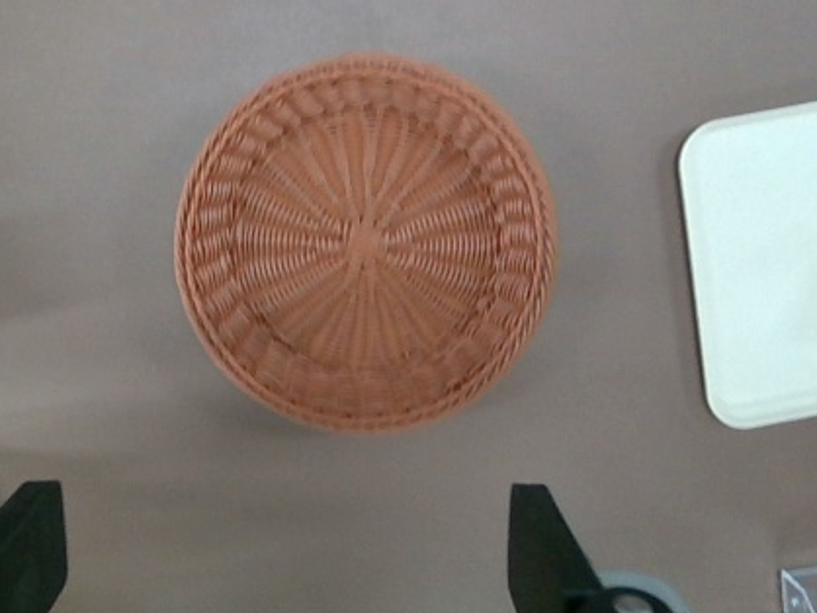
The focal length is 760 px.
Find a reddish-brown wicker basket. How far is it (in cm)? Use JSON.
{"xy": [368, 227], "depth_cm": 61.9}
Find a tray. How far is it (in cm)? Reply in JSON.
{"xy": [798, 344], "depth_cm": 65.0}
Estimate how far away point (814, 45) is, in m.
0.62
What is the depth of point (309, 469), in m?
0.67
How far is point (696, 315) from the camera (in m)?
0.65
